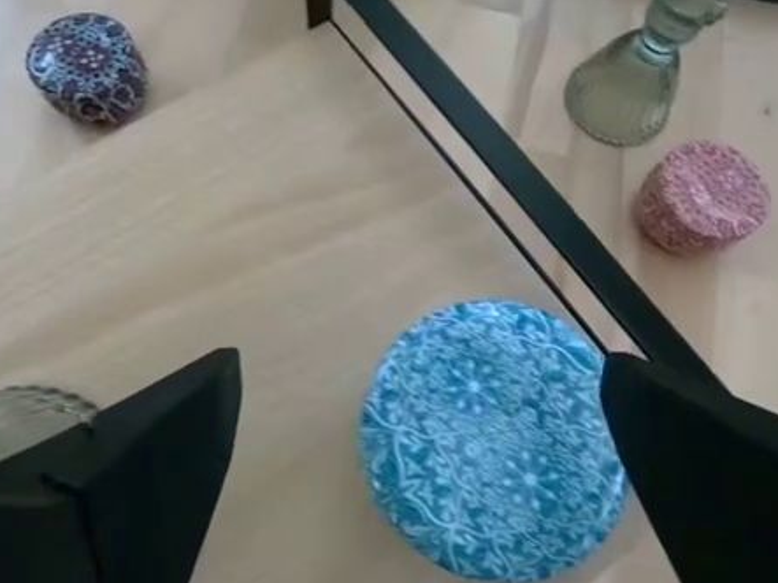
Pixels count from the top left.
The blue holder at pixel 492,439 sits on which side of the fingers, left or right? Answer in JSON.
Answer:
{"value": "right"}
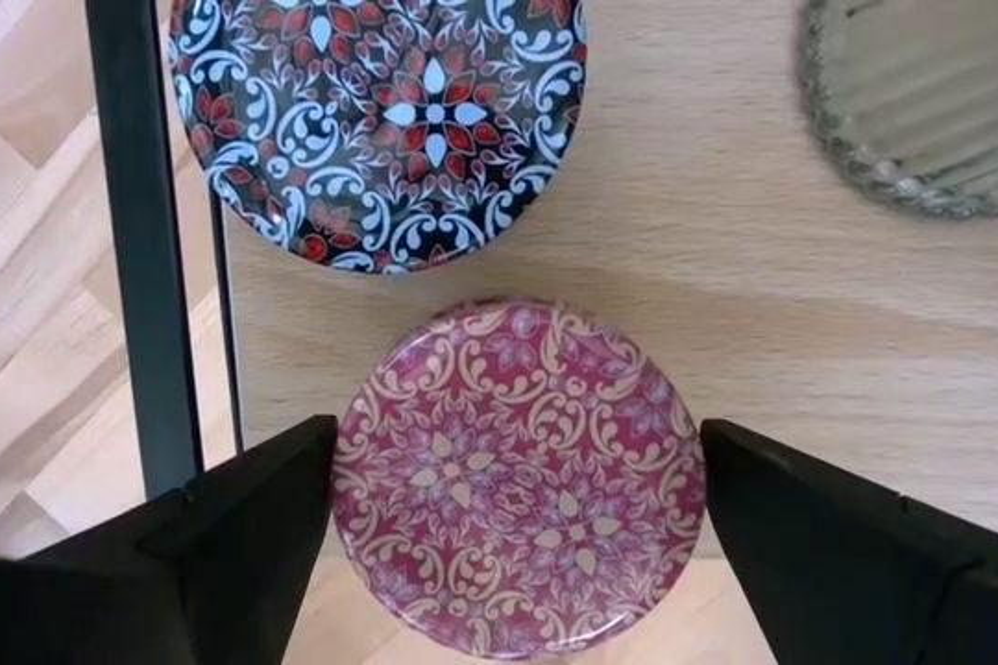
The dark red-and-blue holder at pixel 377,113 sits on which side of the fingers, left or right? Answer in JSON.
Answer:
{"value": "left"}
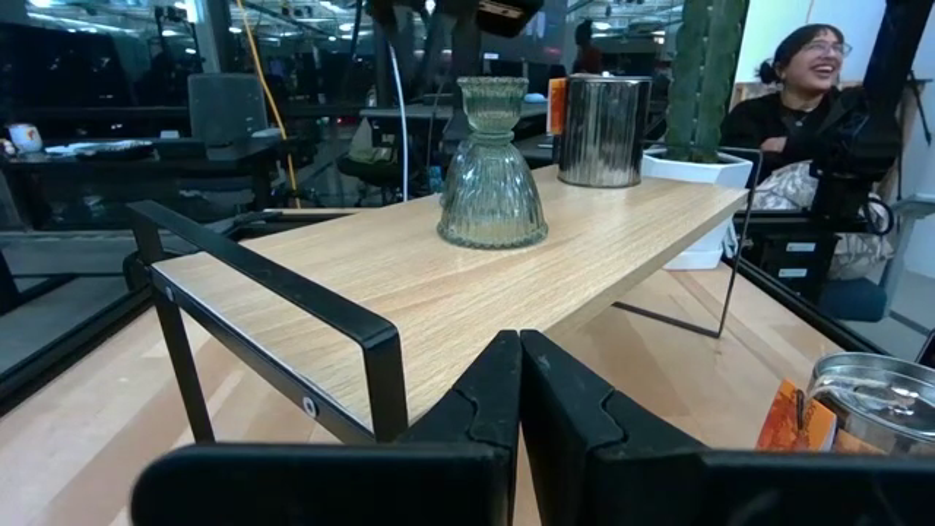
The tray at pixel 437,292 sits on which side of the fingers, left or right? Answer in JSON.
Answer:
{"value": "left"}
